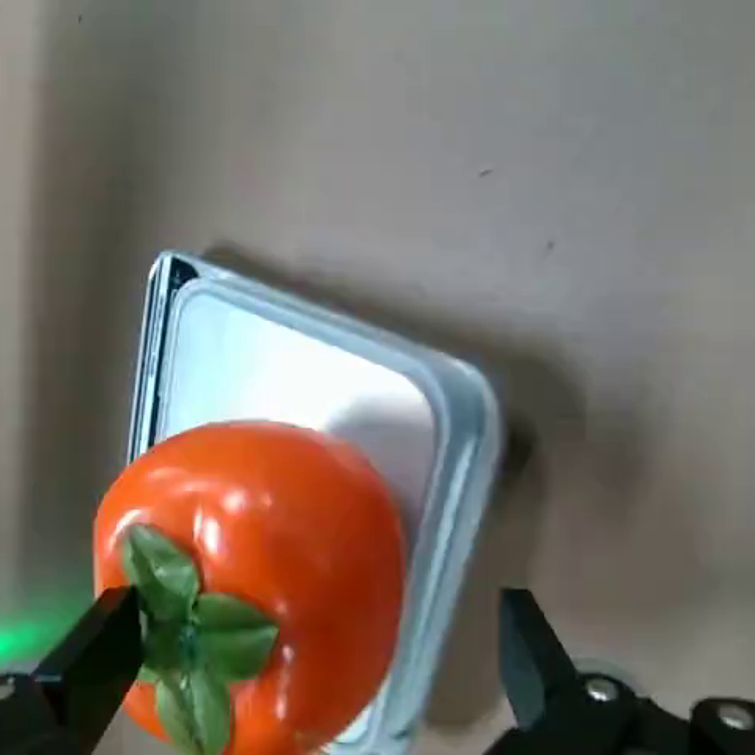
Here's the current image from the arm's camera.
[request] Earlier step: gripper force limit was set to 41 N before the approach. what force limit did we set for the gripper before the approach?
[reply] The gripper force limit was set to 41 N.
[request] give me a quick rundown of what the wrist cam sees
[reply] A shiny red-orange tomato with green leaves on top is at the lower left, over a silver rectangular tray or tin. The black gripper fingers show at the bottom corners, and there's a green glow at the left edge. The surface underneath is plain beige-grey with a few dark specks.
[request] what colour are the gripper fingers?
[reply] The gripper fingers are black.
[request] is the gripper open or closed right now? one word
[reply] Open
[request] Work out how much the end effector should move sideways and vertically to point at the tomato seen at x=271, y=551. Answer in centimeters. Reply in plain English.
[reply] The alignment correction needed for the tomato seen at x=271, y=551 in the gripper frame is 1.1 cm left and 1.8 cm up.
